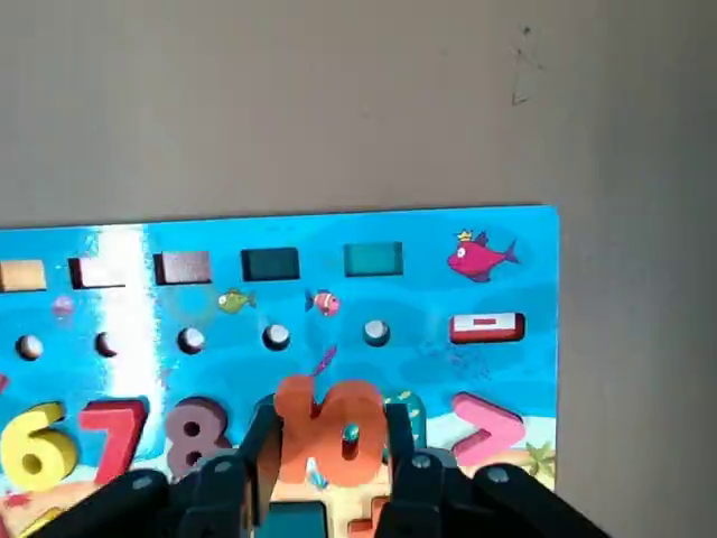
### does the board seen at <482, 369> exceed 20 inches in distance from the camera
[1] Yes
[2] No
2

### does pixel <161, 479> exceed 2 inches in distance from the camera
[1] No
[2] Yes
2

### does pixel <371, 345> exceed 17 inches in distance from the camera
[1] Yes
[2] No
2

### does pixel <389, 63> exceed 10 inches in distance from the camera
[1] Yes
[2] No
2

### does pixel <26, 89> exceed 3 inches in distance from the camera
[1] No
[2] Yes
2

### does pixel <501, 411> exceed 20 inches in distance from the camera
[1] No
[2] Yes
1

